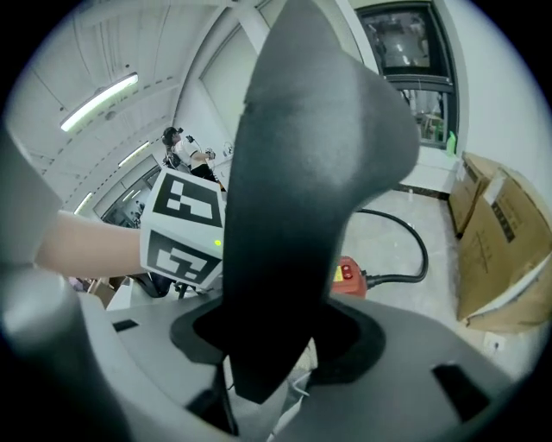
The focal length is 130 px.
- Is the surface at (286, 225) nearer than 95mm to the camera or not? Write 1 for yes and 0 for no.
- 1
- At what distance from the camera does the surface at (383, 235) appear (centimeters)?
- 85.7cm
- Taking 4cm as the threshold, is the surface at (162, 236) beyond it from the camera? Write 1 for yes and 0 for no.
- 1
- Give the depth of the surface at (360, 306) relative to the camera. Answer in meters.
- 0.051m
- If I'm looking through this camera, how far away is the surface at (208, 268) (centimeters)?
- 11.0cm
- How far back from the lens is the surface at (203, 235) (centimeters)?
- 10.4cm
